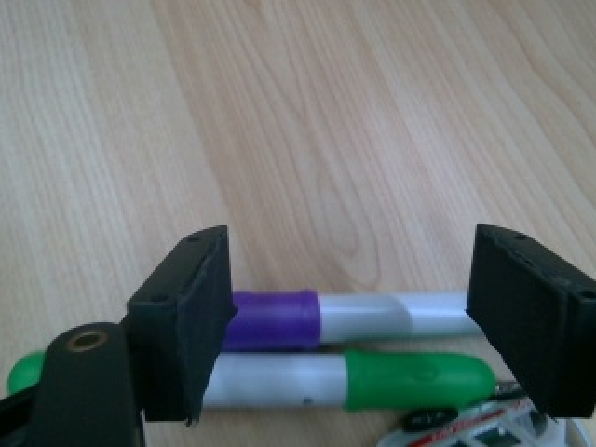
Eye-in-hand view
- What's the length of the vector from the point at (185, 94) to the point at (53, 310)? Use centimeters.
- 8.4 cm
- Please compare the point at (170, 97) and the point at (53, 310) and say which is nearer to the camera.
- the point at (53, 310)
- does the point at (13, 209) sit closer to the lens than the point at (358, 71) does
- yep
- Of the two, the point at (487, 30) and the point at (185, 94), which is closest to the camera?
- the point at (185, 94)
- Is the point at (276, 233) nearer than 20 cm to the camera or not?
- yep
